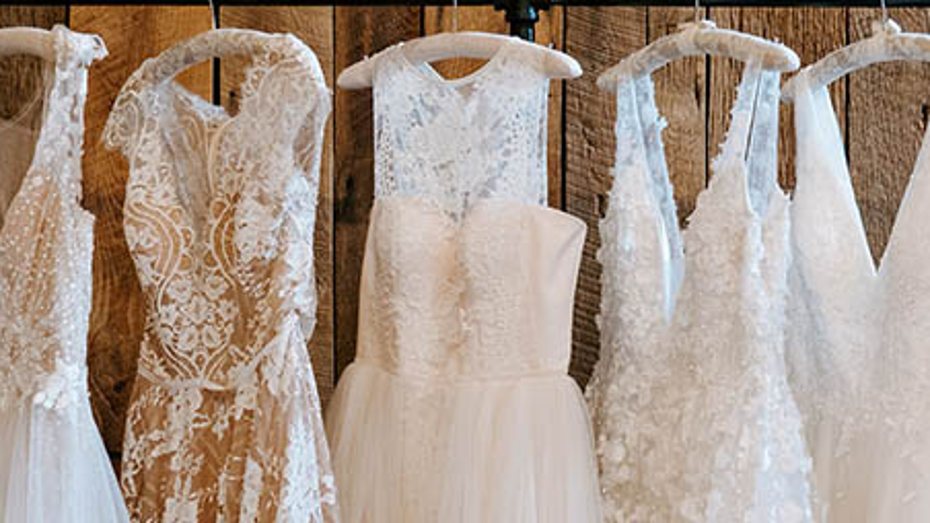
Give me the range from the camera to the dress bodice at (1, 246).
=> Maybe 10.5 feet.
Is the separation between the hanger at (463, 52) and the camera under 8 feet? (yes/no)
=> no
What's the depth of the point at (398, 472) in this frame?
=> Looks like 11.0 feet.
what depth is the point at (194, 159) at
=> It's roughly 11.2 feet from the lens.
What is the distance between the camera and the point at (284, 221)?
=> 10.6 feet, roughly.
